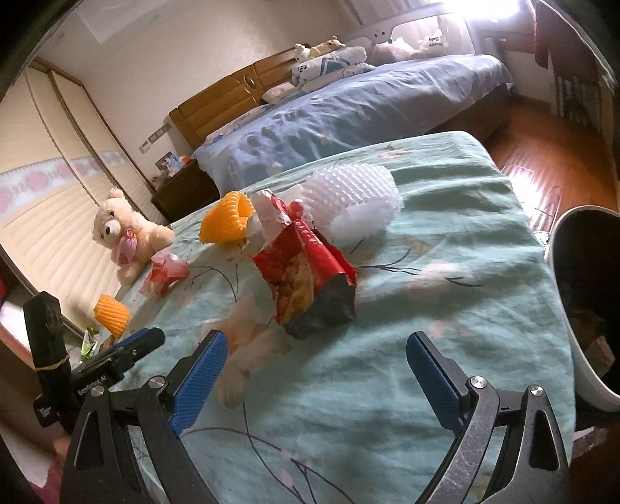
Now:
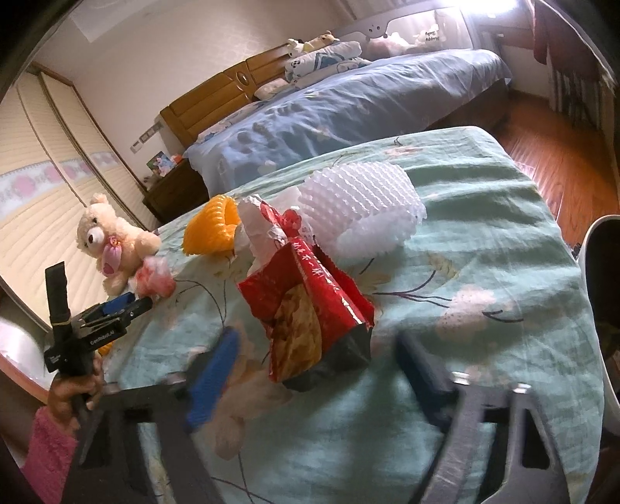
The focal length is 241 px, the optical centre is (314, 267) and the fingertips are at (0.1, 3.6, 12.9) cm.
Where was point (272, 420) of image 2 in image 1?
[272, 371]
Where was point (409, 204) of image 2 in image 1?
[387, 196]
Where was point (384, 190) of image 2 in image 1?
[368, 185]
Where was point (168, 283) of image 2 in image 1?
[184, 268]
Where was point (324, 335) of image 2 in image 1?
[315, 285]
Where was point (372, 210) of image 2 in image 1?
[357, 200]
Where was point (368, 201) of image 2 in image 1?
[354, 193]
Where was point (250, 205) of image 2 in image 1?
[262, 197]
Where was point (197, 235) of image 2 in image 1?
[213, 225]
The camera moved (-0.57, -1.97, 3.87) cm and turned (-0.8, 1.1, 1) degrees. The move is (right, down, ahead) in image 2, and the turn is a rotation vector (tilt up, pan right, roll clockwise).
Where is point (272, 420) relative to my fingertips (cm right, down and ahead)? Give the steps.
Same point in image 1: (272, 371)
Lens distortion: too large to triangulate
Depth: about 12.0 cm
Right of the camera: about -2.5 cm
Down from the camera: about 9.1 cm
From the fingertips = (right, down, depth) - fingertips = (-2.5, 9.1, 12.0) - (0.1, 3.6, 12.9) = (-2.6, 5.5, -0.9) cm
Between the fingers? no
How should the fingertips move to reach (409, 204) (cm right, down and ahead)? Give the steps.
Same point in image 1: (387, 196)
Lens distortion: small
With the camera's turn undone = (387, 196) rotated by (0.8, -1.1, -1) degrees = (381, 192)
Parallax in x = 381 - 409 = -28 px
Pixels from centre = 381 - 314 = 67 px
Depth = (focal length * move right - pixels from centre * move ahead) / parallax = (241 * (-0.57) - 67 * 3.87) / (-28) = (-137.37 - 259.29) / (-28) = -396.66 / (-28) = 14.2 cm
Right of the camera: about 6.1 cm
Down from the camera: about -4.0 cm
From the fingertips = (right, down, depth) - fingertips = (6.1, -4.0, 14.2) - (0.1, 3.6, 12.9) = (6.0, -7.6, 1.3) cm
Between the fingers? no
